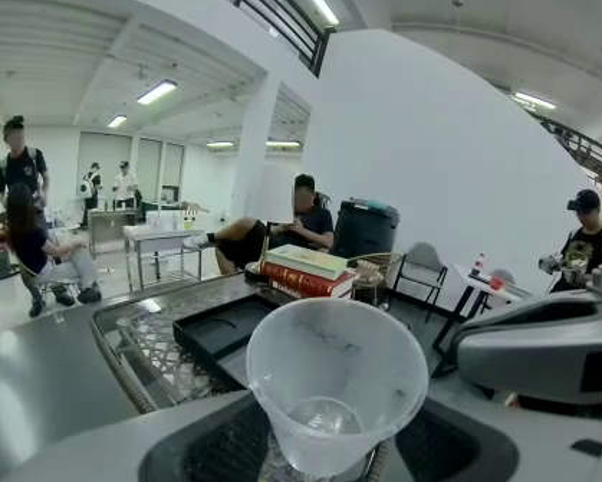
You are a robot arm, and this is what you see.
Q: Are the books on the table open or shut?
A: Shut
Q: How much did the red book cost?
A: Can't tell from the photo
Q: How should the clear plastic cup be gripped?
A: Gently, so it isn't crushed
Q: Roughly how much farther back than point <394, 246> is point <193, 170>? In m, please.
A: 3.04 meters
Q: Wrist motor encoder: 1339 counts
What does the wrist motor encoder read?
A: The wrist motor encoder reads 1339 counts.
Q: Distance of the cup at pixel <332, 380> from the lens? In m, please.
A: 0.09 meters
